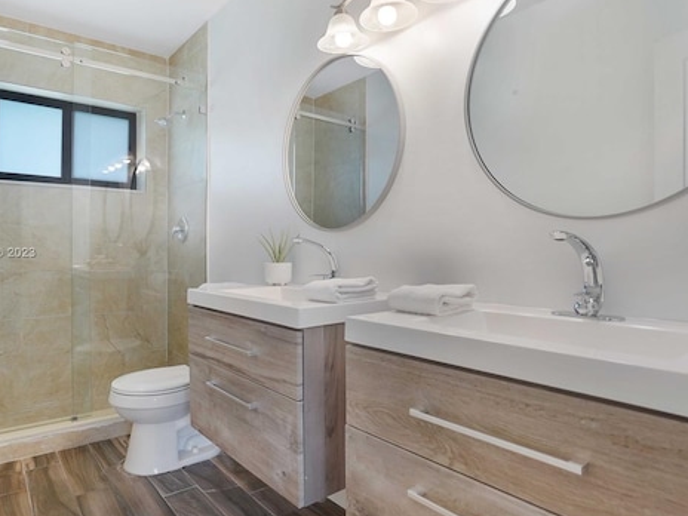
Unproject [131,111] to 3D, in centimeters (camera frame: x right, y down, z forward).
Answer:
(-139, -95, 280)

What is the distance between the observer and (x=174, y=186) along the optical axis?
9.67 ft

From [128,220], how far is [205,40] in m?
1.25

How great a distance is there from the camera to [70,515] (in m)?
1.68

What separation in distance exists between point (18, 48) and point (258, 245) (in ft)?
5.95

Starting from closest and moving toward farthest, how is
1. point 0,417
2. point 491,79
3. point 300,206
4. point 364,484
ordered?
point 364,484 → point 491,79 → point 300,206 → point 0,417

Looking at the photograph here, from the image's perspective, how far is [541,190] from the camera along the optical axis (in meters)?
1.24

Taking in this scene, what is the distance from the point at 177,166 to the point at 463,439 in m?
2.65

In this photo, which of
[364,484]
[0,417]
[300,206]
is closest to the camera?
[364,484]

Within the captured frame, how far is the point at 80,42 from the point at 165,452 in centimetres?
268

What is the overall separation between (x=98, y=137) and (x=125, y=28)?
0.75m

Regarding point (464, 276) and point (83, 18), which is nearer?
point (464, 276)

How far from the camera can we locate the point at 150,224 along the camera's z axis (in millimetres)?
2895

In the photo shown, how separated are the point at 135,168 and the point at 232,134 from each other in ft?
2.62

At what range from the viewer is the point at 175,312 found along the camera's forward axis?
2866mm

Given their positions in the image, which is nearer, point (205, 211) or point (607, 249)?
point (607, 249)

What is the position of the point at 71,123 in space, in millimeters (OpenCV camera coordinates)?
(-1675, -826, 2629)

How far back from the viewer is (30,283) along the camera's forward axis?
2.56 m

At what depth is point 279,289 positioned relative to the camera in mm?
1910

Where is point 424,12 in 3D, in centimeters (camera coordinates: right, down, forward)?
(27, -83, 150)

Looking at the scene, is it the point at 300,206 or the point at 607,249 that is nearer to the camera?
the point at 607,249

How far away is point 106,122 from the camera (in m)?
2.70

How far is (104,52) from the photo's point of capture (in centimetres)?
261
